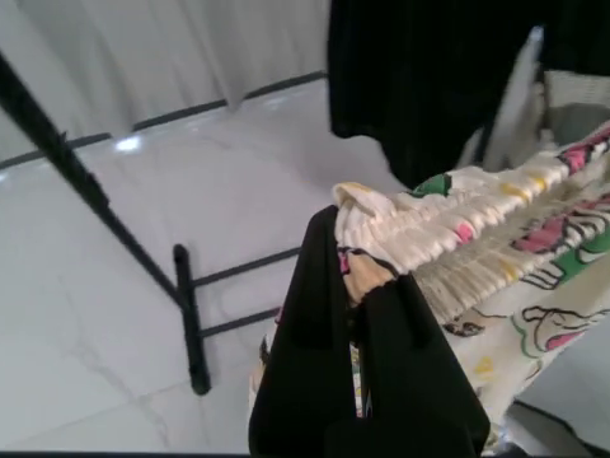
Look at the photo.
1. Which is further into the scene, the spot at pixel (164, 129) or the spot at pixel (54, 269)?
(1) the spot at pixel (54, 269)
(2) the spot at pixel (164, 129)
2
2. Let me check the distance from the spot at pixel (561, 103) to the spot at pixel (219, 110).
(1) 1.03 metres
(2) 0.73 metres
1
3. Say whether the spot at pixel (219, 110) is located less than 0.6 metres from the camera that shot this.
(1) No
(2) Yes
1
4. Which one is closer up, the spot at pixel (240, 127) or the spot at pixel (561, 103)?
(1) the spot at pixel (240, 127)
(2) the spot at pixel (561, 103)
2
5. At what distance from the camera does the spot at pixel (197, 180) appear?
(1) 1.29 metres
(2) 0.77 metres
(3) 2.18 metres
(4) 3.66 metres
1
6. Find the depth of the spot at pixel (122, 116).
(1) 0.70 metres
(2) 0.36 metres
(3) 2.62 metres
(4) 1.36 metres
4
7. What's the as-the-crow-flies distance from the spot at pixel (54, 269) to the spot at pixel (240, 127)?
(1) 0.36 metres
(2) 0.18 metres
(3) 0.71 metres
3
